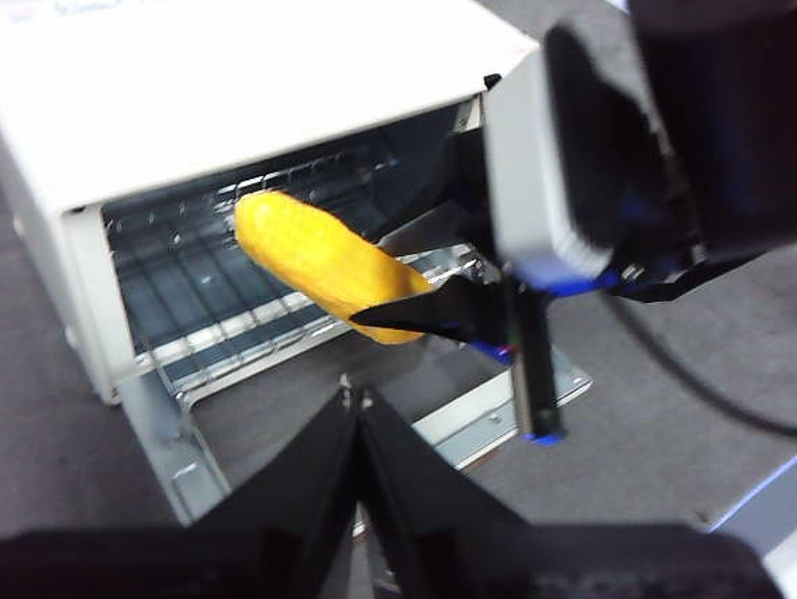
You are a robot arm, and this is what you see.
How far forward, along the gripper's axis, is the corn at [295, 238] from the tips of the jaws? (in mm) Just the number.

165

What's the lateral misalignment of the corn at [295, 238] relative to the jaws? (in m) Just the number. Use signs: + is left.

+0.029

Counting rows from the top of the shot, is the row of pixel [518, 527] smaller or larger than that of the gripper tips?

larger

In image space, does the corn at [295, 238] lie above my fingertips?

yes

